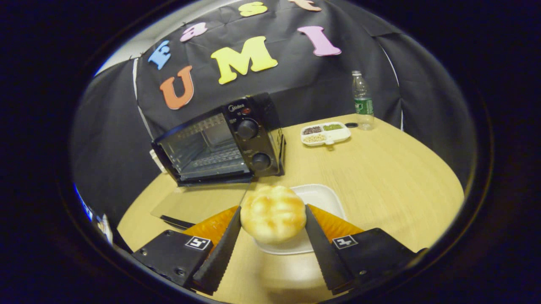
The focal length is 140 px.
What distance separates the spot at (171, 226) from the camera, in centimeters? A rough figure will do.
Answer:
Around 22 centimeters.
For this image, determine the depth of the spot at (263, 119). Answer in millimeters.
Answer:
Around 239 millimeters.
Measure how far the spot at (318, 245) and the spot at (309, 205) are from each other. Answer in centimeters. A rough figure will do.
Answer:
Around 6 centimeters.
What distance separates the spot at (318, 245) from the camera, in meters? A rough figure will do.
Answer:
Around 0.08 meters.
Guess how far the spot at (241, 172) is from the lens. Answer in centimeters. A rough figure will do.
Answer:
Around 32 centimeters.
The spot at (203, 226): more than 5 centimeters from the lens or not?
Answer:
Yes.
